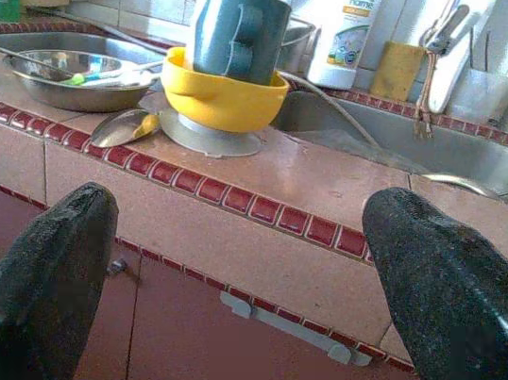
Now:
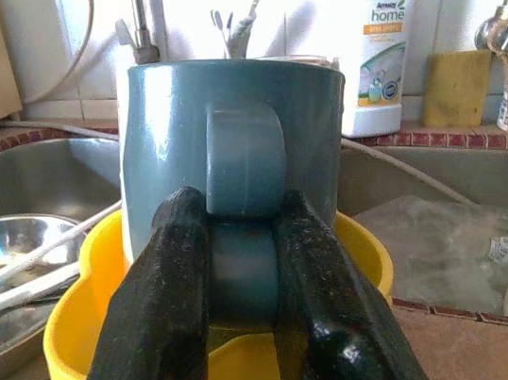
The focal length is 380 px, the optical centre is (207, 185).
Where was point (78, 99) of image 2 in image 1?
[118, 9]
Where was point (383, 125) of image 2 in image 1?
[340, 82]
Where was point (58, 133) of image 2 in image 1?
[98, 31]
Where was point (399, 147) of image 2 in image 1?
[347, 101]
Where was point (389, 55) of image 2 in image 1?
[355, 31]
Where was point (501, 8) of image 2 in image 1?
[438, 20]
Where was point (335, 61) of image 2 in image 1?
[320, 28]
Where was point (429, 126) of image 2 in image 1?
[372, 93]
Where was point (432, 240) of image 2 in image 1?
hidden
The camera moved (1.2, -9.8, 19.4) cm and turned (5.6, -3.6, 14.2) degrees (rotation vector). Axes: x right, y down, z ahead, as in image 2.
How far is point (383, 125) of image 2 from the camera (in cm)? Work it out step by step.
Match in image 1: (340, 82)
Lens distortion: small
Corrected for the turn = (340, 82) rotated by (-5.6, 3.6, -14.2) degrees = (338, 87)
Parallax in x = 338 - 383 = -45 px
Pixels from centre = 338 - 207 = 131 px
Depth = (focal length · move right - pixels from centre · move ahead) / parallax = (380 · 1.2 - 131 · 19.4) / (-45) = (456 - 2541.4) / (-45) = -2085.4 / (-45) = 46.3 cm
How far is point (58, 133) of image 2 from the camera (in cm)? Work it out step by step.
Match in image 1: (98, 31)
Lens distortion: small
Corrected for the turn = (98, 31) rotated by (-5.6, 3.6, -14.2) degrees = (98, 101)
Parallax in x = 98 - 58 = 40 px
Pixels from centre = 98 - 207 = -109 px
Depth = (focal length · move right - pixels from centre · move ahead) / parallax = (380 · 1.2 - (-109) · 19.4) / 40 = (456 - (-2114.6)) / 40 = 2570.6 / 40 = 64.3 cm
